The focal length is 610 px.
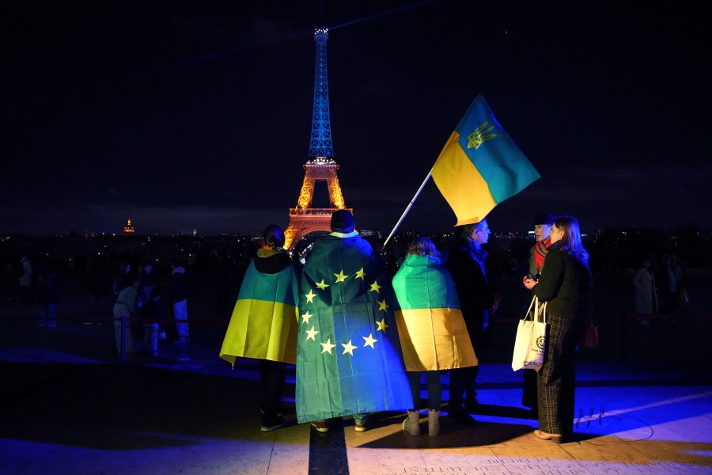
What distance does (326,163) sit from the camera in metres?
62.2

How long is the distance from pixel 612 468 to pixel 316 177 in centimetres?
5816

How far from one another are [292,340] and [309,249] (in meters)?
0.86

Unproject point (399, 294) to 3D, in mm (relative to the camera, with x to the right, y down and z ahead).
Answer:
(377, 492, 5199)

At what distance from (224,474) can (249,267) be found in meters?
1.81

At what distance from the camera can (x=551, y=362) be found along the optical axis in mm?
5074

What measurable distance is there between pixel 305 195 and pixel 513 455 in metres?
55.5

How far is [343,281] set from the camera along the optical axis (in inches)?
197

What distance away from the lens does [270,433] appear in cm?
547

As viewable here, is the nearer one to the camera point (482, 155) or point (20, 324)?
point (482, 155)

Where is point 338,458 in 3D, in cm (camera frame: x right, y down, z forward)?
(-14, 175, 480)

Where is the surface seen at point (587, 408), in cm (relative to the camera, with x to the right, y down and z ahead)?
(235, 173, 614)

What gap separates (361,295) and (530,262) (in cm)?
211

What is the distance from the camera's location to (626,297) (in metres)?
19.9

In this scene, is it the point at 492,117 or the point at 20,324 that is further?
the point at 20,324

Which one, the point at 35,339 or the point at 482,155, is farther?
the point at 35,339

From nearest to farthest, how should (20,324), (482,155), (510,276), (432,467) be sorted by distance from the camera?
(432,467)
(482,155)
(20,324)
(510,276)

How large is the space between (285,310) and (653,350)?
7.46 m

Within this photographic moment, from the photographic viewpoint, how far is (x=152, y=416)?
5969 mm

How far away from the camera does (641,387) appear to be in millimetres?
7020

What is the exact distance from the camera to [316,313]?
197 inches

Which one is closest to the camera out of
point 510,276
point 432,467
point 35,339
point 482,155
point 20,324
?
point 432,467

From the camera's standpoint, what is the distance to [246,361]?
873cm
